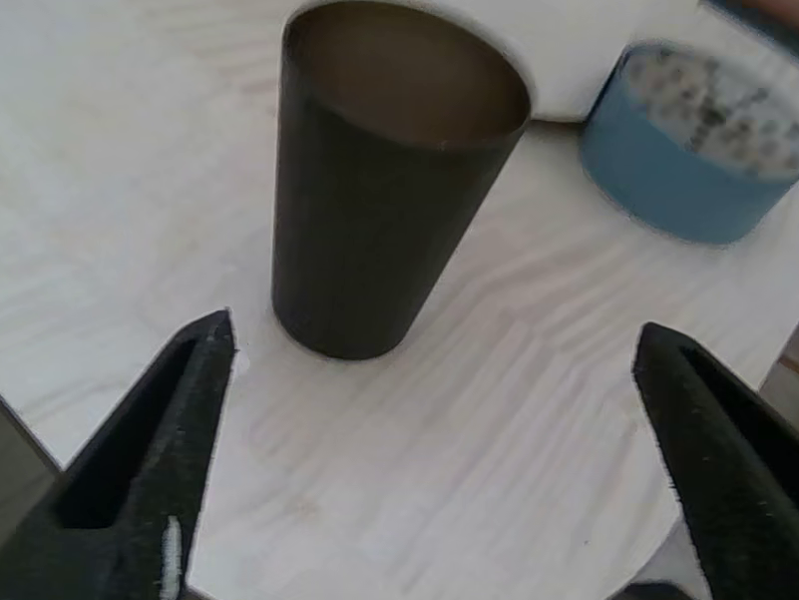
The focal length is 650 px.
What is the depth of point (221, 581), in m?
0.207
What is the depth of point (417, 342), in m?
0.286
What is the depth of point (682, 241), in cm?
37.7
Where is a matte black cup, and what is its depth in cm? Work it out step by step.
Position in the image: (403, 108)
Edges: (278, 175), (489, 188)
Span in pixels = √((489 - 278)² + (188 - 175)²) = 211 px
True span ≈ 6.9 cm
Depth = focal length × true span / span in pixels = 650 × 6.9 / 211 = 21.3 cm
